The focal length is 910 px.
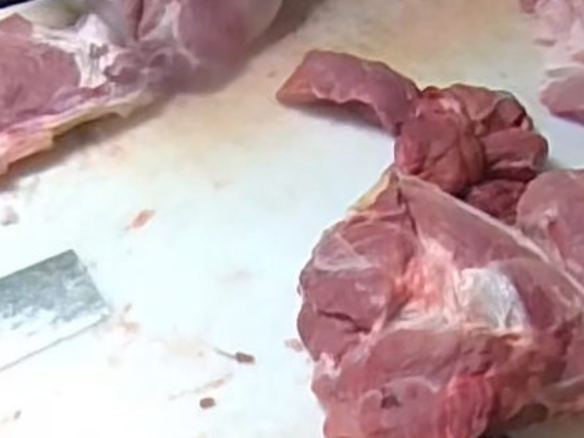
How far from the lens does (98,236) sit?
3.392ft

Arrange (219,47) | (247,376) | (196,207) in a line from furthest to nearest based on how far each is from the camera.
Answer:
(219,47)
(196,207)
(247,376)

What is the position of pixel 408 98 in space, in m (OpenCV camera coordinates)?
(0.141, -0.146, 1.097)

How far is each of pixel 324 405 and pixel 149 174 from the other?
0.383 m

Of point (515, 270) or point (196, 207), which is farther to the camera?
point (196, 207)

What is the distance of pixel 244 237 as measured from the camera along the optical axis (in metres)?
1.022

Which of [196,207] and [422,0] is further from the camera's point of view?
[422,0]

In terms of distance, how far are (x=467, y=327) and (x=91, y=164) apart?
0.517 meters

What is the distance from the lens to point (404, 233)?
0.880 m

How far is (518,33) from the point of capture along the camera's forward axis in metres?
1.254

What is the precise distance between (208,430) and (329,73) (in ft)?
1.585

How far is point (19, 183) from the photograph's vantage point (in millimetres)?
1079

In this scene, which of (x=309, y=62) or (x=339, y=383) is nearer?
(x=339, y=383)

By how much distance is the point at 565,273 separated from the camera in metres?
0.887

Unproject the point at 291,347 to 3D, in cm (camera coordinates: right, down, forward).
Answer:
(0.0, 12.8, 91.8)

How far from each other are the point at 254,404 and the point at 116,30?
1.688ft

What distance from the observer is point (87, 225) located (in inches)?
41.06

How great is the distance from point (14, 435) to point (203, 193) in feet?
1.126

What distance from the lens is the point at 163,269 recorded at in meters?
0.998

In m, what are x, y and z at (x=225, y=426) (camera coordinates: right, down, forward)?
(-0.062, 0.193, 0.865)

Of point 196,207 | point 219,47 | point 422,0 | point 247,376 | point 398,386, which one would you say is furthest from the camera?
point 422,0

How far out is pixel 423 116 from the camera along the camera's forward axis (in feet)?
3.354

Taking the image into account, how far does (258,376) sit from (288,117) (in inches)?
14.73
